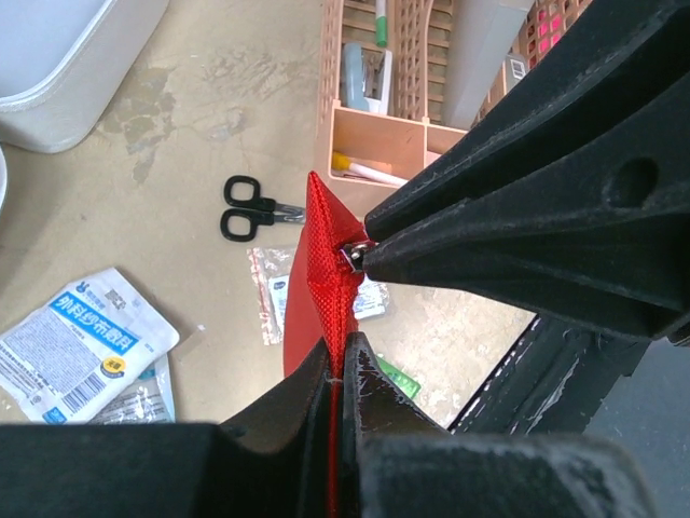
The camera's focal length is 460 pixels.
[INFO] pixel (222, 222) range from camera (centimetres): 42.8
[INFO] pixel (56, 200)-pixel (300, 378) closer to camera: pixel (300, 378)
[INFO] closer to viewer pixel (64, 319) vs pixel (685, 39): pixel (685, 39)
[INFO] lens-to-pixel (185, 340) distance (centimetres): 40.4
[INFO] pixel (542, 221) distance to camera (centimetres): 8.6
